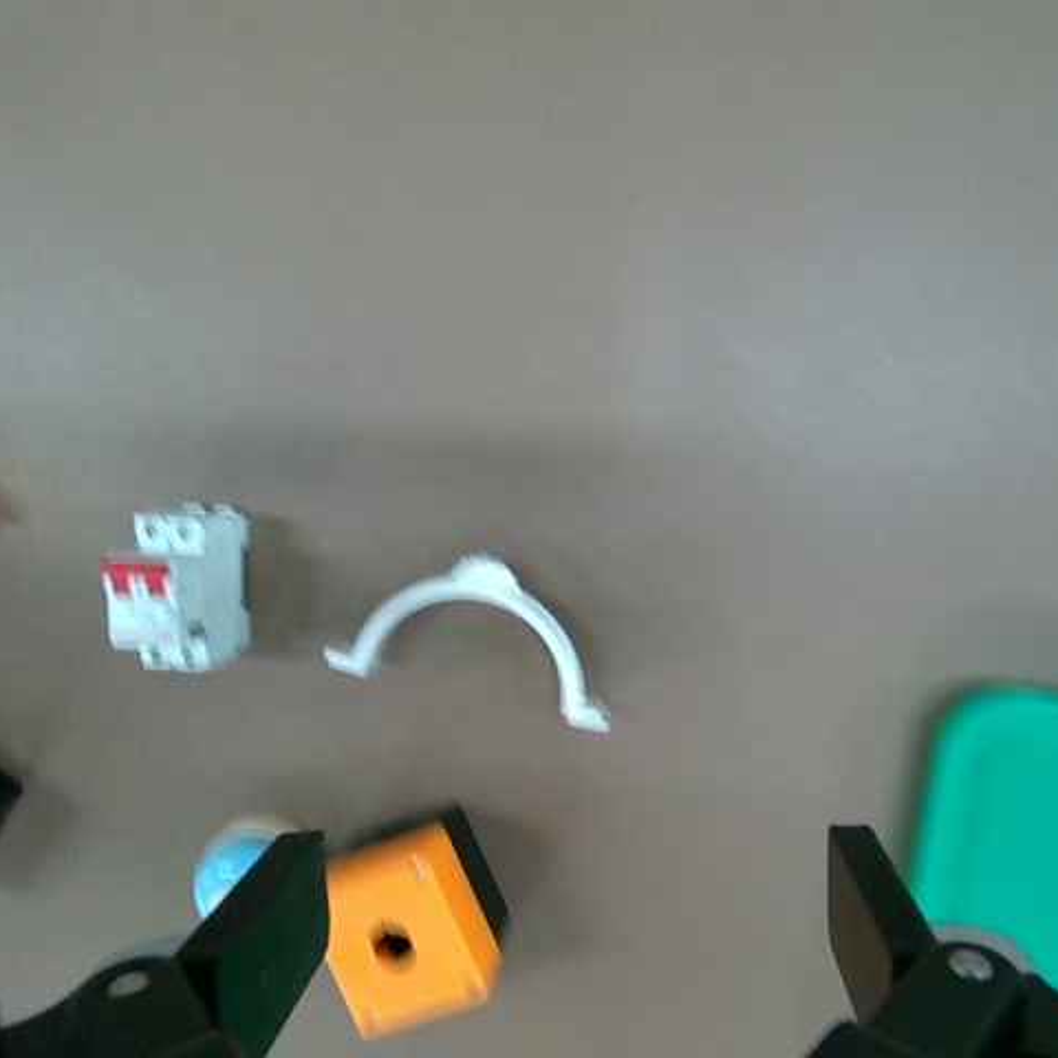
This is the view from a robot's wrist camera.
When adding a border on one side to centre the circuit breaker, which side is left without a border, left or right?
Right.
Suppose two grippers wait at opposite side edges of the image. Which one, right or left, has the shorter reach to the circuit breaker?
Left.
